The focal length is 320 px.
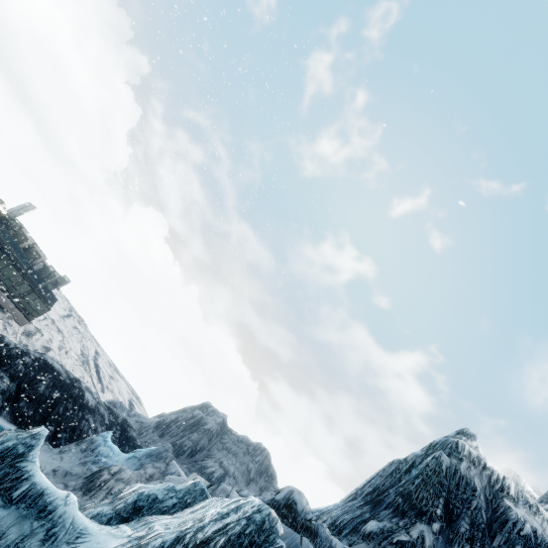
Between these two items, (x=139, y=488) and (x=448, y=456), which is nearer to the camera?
(x=139, y=488)

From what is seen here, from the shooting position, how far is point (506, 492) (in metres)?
18.7

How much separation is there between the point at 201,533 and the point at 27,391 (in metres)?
17.7

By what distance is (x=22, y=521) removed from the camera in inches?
157

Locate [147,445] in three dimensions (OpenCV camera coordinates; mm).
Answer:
(-12947, 17541, 32194)

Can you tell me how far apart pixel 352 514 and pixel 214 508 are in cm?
1597

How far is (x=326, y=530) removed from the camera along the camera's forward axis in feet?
46.0

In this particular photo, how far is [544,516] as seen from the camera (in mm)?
18671

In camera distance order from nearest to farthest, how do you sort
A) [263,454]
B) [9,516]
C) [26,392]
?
[9,516], [26,392], [263,454]

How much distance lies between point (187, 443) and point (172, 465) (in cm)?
2065

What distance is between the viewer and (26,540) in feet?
12.7

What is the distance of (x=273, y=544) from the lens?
4444mm

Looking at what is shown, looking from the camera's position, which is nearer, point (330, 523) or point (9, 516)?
point (9, 516)

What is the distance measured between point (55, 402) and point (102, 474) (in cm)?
916

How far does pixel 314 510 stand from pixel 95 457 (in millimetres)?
13326

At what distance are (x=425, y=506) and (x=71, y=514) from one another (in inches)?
736

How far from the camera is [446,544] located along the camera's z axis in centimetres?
1523

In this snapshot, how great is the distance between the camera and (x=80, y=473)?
12.8m

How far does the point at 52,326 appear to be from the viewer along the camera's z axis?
38.4 metres

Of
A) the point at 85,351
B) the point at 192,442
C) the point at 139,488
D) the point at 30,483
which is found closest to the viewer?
the point at 30,483

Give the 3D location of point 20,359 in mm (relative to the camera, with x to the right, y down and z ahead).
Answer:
(-13843, 4678, 17270)

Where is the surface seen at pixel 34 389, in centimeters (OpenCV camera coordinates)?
(-1315, 638, 1733)

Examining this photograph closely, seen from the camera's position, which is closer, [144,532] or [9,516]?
[9,516]
